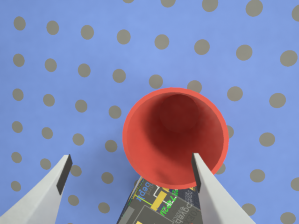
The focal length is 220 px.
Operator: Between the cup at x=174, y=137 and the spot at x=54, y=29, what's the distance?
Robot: 17.8 cm.
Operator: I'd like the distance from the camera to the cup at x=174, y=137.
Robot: 22.4 cm.
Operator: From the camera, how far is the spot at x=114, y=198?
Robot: 26.9 cm.
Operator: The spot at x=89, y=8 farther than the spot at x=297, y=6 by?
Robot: 3.2 cm.
